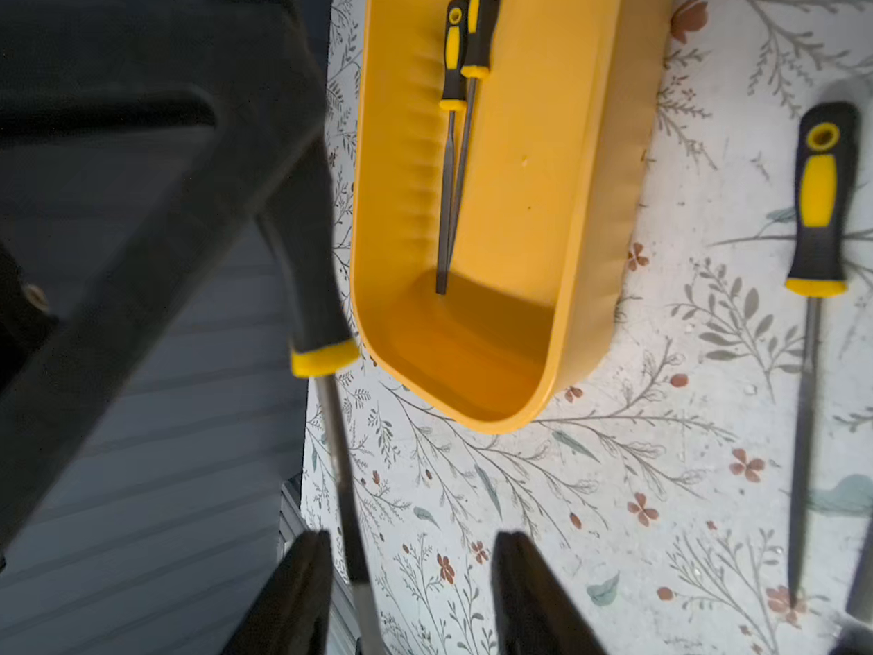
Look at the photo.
How far should you strafe to line up with the storage box at x=562, y=184? A rough figure will do.
Answer: Roughly 8 centimeters to the right.
How far forward along the gripper's pointing direction does the storage box at x=562, y=184 sit relative to the gripper's fingertips? A rough figure will do.
Answer: Approximately 19 centimeters.
Does pointing the jaws straight at the storage box at x=562, y=184 require an upward or a downward shift in the gripper camera image?
Answer: Go up.
